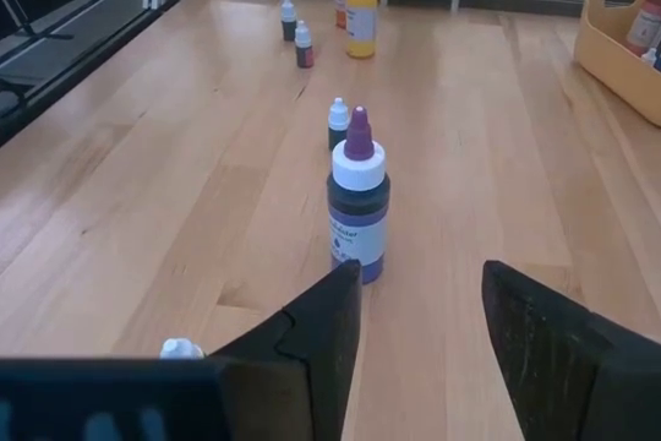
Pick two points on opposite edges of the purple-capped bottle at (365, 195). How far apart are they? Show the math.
Physical span ≈ 3.1 cm
Opposite edges: (328, 195), (388, 195)
Span in pixels = 388 − 328 = 60 px
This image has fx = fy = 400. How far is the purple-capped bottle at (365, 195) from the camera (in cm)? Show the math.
Depth = focal length × physical span ÷ span in pixels = 400 × 3.1 ÷ 60 = 20.7 cm
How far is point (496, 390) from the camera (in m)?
0.212
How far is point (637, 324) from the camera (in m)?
0.243
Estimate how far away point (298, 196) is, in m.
0.305
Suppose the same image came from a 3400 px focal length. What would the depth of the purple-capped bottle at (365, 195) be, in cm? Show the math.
Depth = focal length × physical span ÷ span in pixels = 3400 × 3.1 ÷ 60 = 175.7 cm
